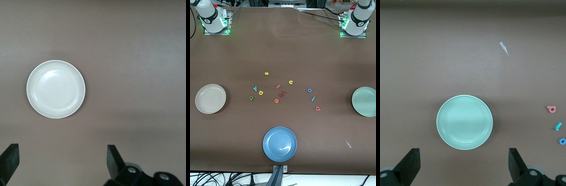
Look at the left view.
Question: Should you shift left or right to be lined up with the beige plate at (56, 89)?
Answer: left

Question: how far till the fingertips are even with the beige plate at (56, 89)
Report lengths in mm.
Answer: 370

